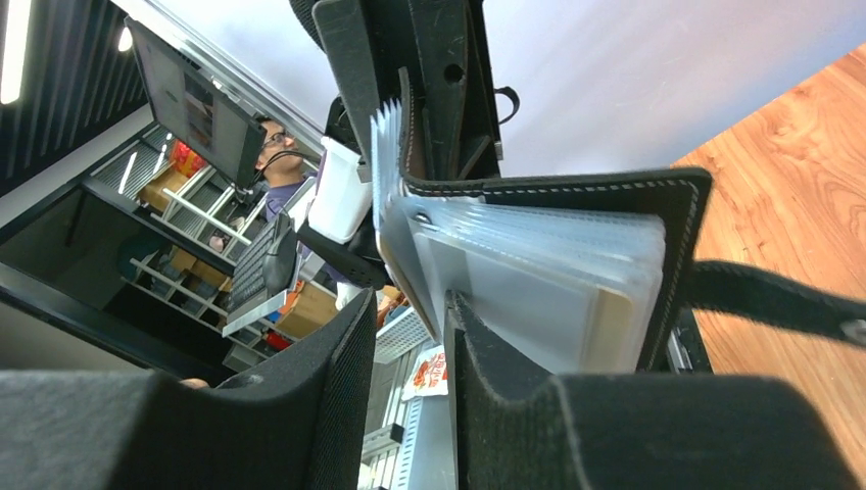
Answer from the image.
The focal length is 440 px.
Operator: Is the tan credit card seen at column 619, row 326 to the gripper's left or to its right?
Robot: right
